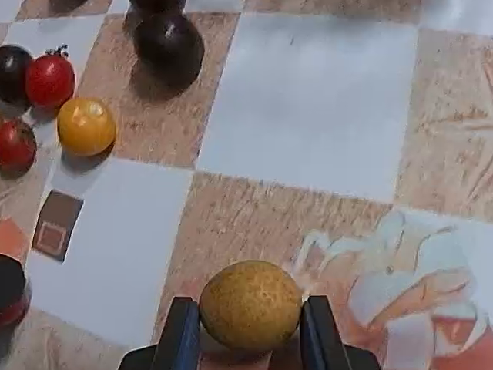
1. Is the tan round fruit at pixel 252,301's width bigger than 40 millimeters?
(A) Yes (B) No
(B) No
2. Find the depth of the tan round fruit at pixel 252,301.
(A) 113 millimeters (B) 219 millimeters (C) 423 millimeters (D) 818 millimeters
(A) 113 millimeters
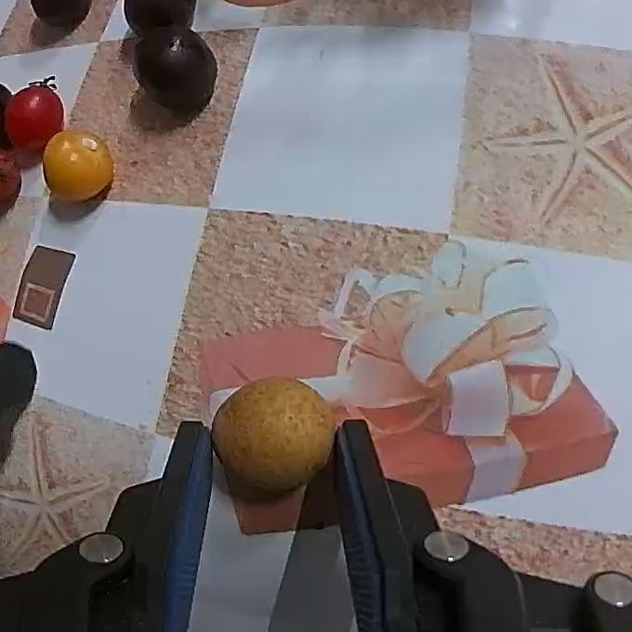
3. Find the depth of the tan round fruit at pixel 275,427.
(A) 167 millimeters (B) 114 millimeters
(B) 114 millimeters
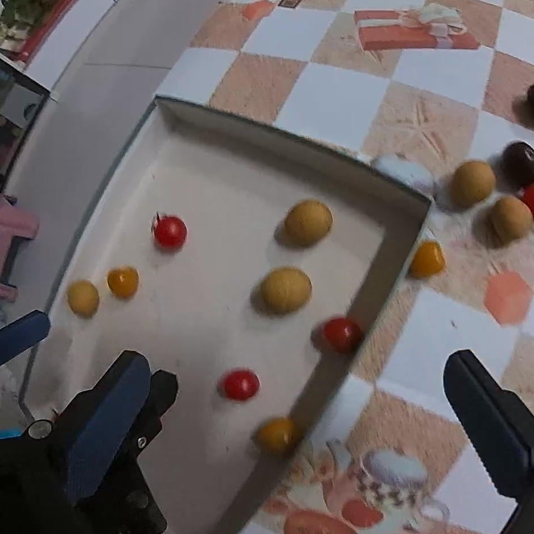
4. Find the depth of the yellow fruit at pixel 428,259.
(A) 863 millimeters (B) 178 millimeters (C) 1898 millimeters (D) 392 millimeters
(B) 178 millimeters
